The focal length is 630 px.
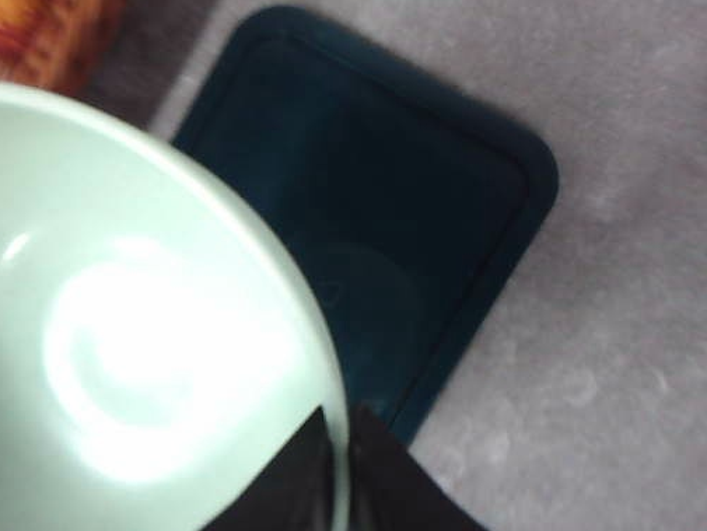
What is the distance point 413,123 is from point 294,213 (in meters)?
0.063

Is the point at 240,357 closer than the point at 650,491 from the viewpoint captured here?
Yes

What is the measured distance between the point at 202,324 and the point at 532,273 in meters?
0.153

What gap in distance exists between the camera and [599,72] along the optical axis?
10.23 inches

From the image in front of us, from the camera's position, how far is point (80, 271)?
156 millimetres

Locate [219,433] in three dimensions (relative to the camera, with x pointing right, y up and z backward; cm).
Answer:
(-3.4, -4.2, -15.7)

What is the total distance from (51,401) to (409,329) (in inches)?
5.62

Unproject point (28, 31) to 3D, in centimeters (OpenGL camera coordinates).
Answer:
(-12.5, 9.0, -24.4)

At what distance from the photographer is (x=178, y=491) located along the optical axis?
0.519 ft

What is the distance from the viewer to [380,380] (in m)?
0.263

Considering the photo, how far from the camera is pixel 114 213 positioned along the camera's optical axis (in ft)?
0.478

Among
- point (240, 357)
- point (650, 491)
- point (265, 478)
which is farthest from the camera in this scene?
point (650, 491)

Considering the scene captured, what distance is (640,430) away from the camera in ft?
0.831

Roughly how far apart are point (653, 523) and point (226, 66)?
0.844ft

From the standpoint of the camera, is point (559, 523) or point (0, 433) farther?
point (559, 523)

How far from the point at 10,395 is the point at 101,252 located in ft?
0.149

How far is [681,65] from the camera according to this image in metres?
0.256

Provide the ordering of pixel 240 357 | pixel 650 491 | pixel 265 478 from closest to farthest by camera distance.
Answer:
pixel 265 478 < pixel 240 357 < pixel 650 491

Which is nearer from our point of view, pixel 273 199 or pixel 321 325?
pixel 321 325

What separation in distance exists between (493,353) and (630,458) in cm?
6.6

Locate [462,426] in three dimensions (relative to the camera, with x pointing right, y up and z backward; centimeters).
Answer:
(4.5, -6.7, -26.2)

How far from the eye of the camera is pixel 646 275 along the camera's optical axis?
0.255m

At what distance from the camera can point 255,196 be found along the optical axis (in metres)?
0.274
